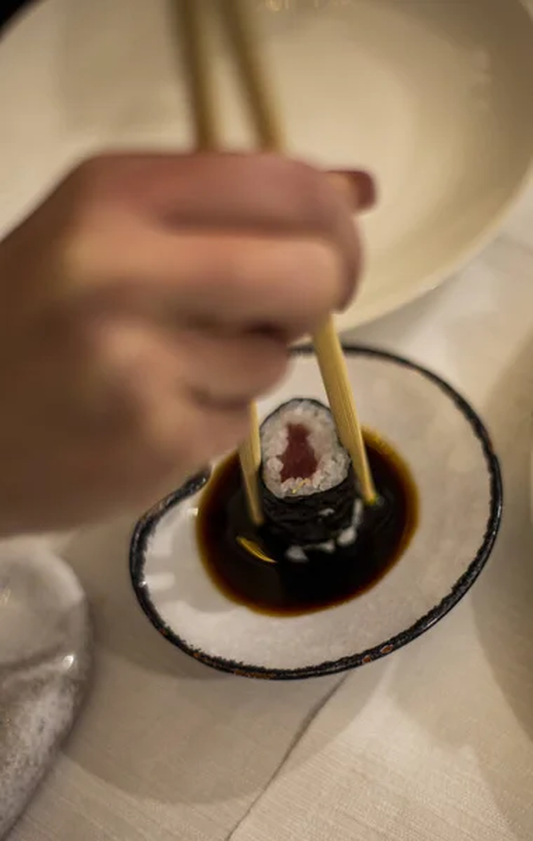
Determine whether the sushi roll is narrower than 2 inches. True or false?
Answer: True
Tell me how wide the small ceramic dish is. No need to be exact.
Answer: 4 inches
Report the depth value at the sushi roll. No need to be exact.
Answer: 13 inches
